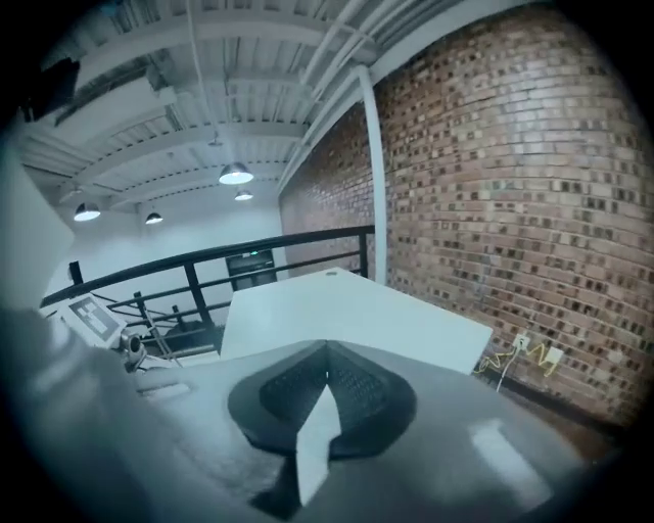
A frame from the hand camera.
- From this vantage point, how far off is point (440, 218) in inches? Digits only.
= 34.6
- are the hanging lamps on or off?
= They're on
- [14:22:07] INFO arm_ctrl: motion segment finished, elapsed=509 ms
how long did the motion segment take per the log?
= 509 ms
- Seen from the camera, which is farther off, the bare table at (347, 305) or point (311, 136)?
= point (311, 136)
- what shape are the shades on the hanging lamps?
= They're dome-shaped, like upturned bowls.
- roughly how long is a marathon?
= About 42.2 km
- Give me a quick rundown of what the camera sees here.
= It's an indoor space with a brick wall on the right, a dark metal railing and a white ceiling with exposed beams. A white table with nothing on it sits ahead, and the dark gripper is in the foreground. There's a black-and-white marker card at the left and some yellow cable by the wall outlets.
